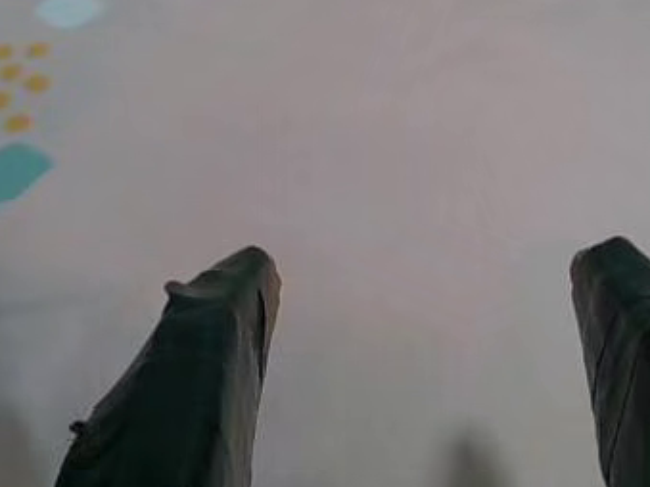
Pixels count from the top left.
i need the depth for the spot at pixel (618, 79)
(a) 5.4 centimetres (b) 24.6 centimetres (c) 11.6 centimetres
(b)
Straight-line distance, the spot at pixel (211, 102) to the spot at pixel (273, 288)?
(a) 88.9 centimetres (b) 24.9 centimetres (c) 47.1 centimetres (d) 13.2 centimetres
(d)
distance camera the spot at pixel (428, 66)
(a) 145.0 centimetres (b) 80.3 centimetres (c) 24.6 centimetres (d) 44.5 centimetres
(c)
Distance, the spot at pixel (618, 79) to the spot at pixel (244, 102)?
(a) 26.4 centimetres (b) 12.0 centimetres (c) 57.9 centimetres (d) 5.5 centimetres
(b)
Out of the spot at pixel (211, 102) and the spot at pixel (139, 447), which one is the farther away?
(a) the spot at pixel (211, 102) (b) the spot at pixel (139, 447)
(a)
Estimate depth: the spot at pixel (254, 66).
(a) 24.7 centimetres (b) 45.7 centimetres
(a)
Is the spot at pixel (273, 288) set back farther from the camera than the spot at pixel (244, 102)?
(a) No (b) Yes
(a)
